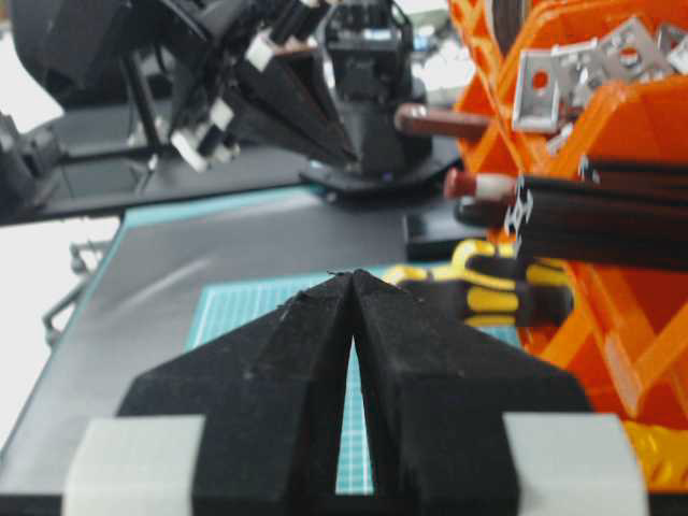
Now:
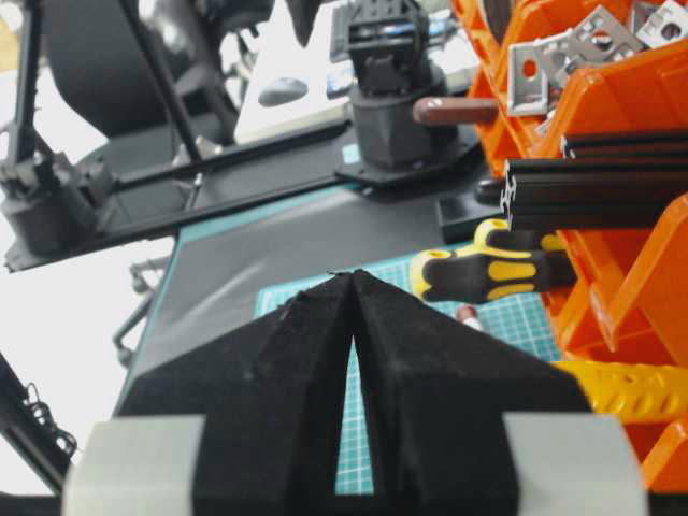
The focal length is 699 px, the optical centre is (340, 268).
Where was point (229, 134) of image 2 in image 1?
[192, 121]
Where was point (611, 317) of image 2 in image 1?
[637, 377]
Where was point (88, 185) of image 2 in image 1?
[33, 154]
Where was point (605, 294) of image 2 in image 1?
[630, 347]
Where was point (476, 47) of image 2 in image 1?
[475, 56]
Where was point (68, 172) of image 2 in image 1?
[12, 137]
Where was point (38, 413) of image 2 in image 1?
out of view
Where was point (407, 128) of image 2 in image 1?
[380, 138]
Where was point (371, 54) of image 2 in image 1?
[352, 56]
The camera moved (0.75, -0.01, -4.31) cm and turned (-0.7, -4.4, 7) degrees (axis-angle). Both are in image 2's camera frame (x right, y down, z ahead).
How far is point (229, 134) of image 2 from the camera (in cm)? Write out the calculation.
In image 1: (192, 121)
Lens distortion: small
Without the rotation = (192, 121) rotated by (0.7, 4.4, -7) degrees = (230, 130)
Shift in y = 130 - 134 = -4 px, too small to triangulate
Depth ~ 167.8 cm
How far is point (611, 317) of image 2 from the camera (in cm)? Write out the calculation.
In image 1: (637, 377)
Lens distortion: small
Without the rotation = (637, 377) rotated by (0.7, 4.4, -7) degrees = (713, 331)
Shift in x = 713 - 611 = 102 px
Pixels from centre = 713 - 340 = 373 px
Depth = (focal length * move right - pixels from centre * move ahead) / shift = (699 * 0.75 - 373 * (-4.31)) / 102 = (524.25 - (-1607.63)) / 102 = 2131.88 / 102 = 20.9 cm
